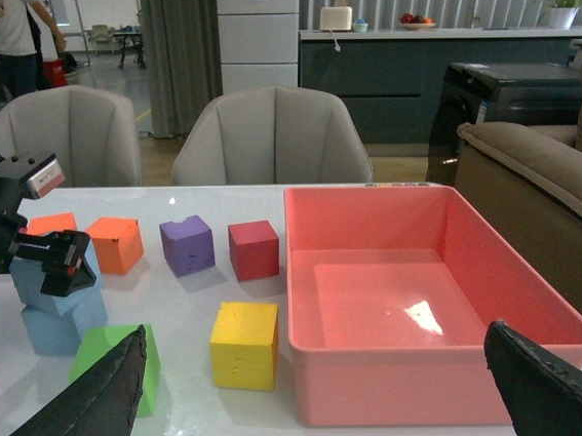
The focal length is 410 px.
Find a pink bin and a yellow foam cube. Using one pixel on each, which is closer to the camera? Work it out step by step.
Pink bin: at (400, 274), depth ≈ 57.7 cm
Yellow foam cube: at (245, 331), depth ≈ 39.1 cm
Comparison: 39.1 < 57.7
Closer to the camera: yellow foam cube
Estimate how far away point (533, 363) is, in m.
0.082
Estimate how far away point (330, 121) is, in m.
1.022
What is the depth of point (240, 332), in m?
0.390
